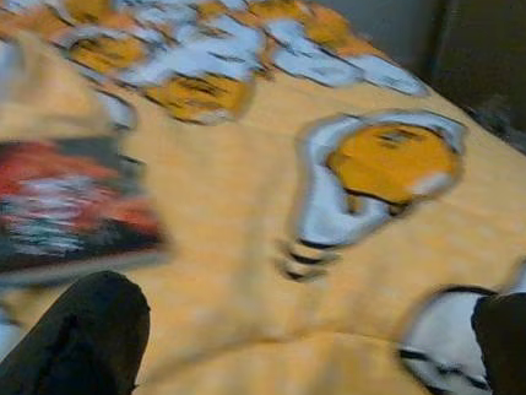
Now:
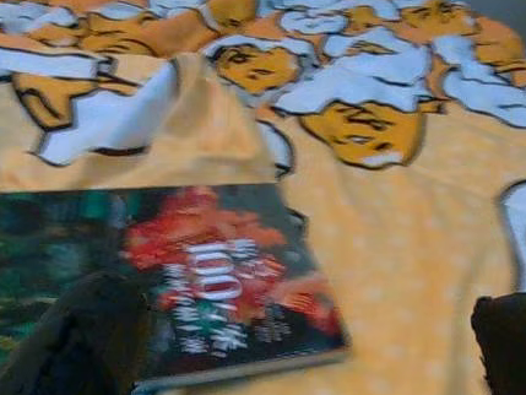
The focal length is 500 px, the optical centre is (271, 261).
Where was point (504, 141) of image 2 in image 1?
[315, 96]
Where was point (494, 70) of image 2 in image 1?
[319, 45]
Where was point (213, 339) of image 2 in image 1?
[53, 245]
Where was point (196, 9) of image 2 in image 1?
[52, 6]
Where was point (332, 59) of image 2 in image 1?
[180, 43]
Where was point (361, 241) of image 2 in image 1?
[186, 174]
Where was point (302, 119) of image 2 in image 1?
[146, 91]
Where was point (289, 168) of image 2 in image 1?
[129, 127]
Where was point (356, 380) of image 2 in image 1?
[171, 267]
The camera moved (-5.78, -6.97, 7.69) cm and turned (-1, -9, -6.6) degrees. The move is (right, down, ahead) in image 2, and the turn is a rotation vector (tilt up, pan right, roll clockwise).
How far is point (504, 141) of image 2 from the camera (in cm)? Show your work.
In image 1: (315, 96)
Lens distortion: small
With the camera's turn undone = (315, 96) rotated by (1, 9, 6.6) degrees = (416, 92)
Shift in x = 416 - 504 = -88 px
Pixels from centre = 416 - 271 = 145 px
Depth = (focal length * move right - pixels from centre * move ahead) / shift = (500 * (-5.78) - 145 * 7.69) / (-88) = (-2890 - 1115.05) / (-88) = -4005.05 / (-88) = 45.5 cm
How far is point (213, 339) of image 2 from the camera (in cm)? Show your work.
In image 1: (53, 245)
Lens distortion: small
With the camera's turn undone = (53, 245) rotated by (1, 9, 6.6) degrees = (144, 218)
Shift in y = 218 - 339 = -121 px
Pixels from centre = 218 - 261 = -43 px
Depth = (focal length * move down - pixels from centre * move ahead) / shift = (500 * (-6.97) - (-43) * 7.69) / (-121) = (-3485 - (-330.67)) / (-121) = -3154.33 / (-121) = 26.1 cm
